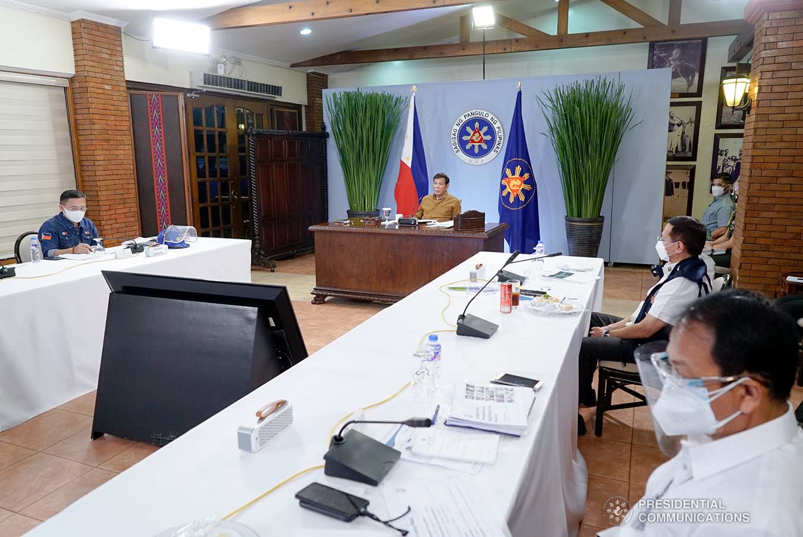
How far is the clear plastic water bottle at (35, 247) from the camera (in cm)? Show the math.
Endpoints: (33, 237), (38, 262)
True size ≈ 18.3 cm
Size in pixels = √((38 − 33)² + (262 − 237)²) = 25 px
Focal length ≈ 560 px
Depth = focal length × true size ÷ size in pixels = 560 × 18.3 ÷ 25 = 409.9 cm
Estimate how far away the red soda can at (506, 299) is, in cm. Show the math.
Endpoints: (506, 281), (505, 313)
True size ≈ 15.4 cm
Size in pixels = √((506 − 505)² + (313 − 281)²) = 32 px
Depth = focal length × true size ÷ size in pixels = 560 × 15.4 ÷ 32 = 269.5 cm
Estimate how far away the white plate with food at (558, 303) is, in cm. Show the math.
Endpoints: (527, 303), (582, 309)
True size ≈ 26.9 cm
Size in pixels = √((582 − 527)² + (309 − 303)²) = 55 px
Depth = focal length × true size ÷ size in pixels = 560 × 26.9 ÷ 55 = 273.9 cm
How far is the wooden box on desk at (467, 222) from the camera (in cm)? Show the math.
Endpoints: (453, 221), (485, 221)
True size ≈ 28.7 cm
Size in pixels = 485 − 453 = 32 px
Depth = focal length × true size ÷ size in pixels = 560 × 28.7 ÷ 32 = 502.2 cm
